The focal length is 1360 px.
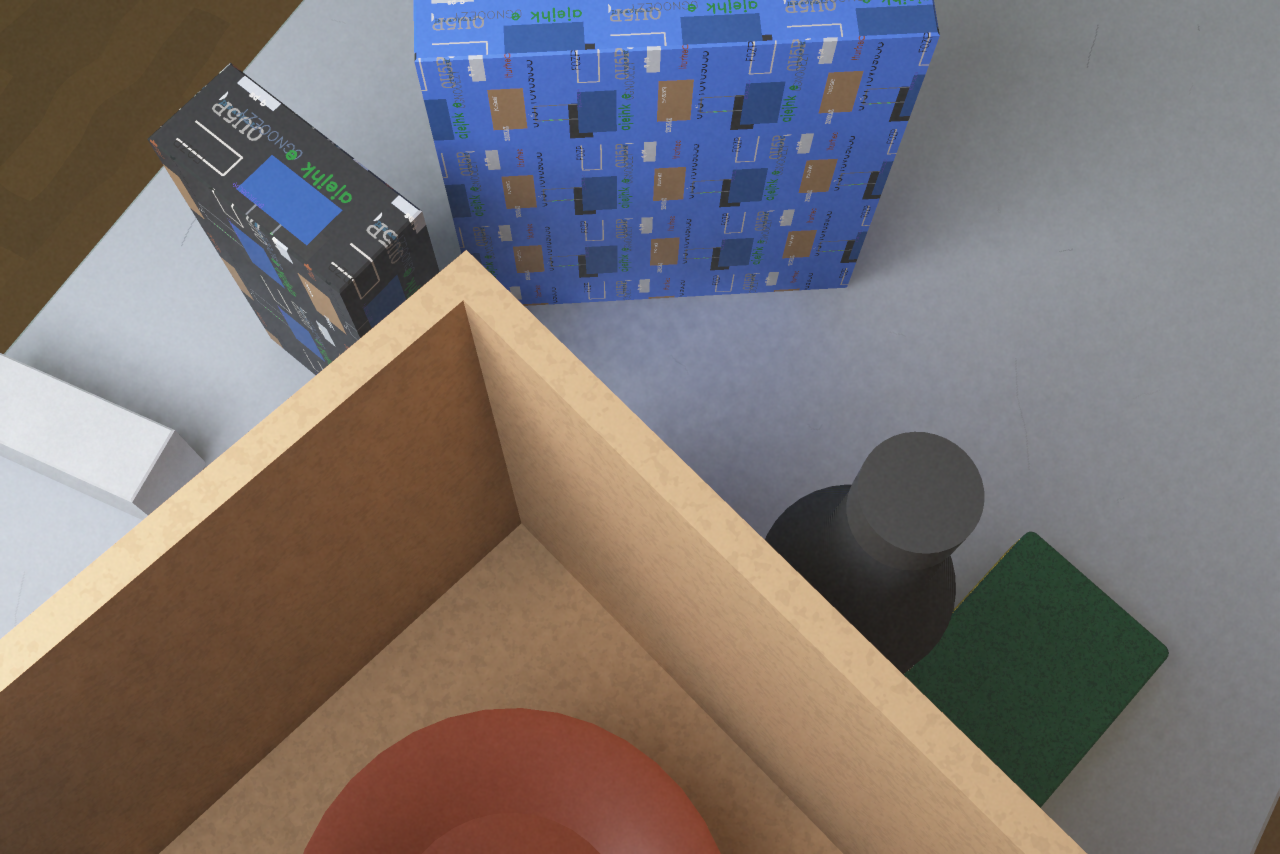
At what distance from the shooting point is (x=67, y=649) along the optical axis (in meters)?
0.32

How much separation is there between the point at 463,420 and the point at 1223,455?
1.106 ft

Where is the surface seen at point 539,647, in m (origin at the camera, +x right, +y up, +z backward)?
(-0.040, -0.087, -0.536)

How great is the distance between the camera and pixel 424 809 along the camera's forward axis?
0.43 meters

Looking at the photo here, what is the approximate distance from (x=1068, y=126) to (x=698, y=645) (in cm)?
32.9

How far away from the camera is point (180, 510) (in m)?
0.33

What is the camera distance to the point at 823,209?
0.52 metres

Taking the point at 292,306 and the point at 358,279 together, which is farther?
the point at 292,306

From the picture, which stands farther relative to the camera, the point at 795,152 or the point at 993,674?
the point at 993,674

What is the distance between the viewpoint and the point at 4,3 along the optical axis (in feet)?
5.19

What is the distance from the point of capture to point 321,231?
41.8 cm

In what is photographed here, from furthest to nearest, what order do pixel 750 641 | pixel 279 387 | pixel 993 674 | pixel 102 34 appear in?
pixel 102 34
pixel 279 387
pixel 993 674
pixel 750 641

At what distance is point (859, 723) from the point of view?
1.115 feet

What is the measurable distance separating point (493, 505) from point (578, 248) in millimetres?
110

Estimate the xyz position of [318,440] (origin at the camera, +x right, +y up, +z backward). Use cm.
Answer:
(-8.1, -0.3, -34.4)

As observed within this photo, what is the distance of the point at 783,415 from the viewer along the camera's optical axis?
22.54 inches

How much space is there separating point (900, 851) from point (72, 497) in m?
0.36

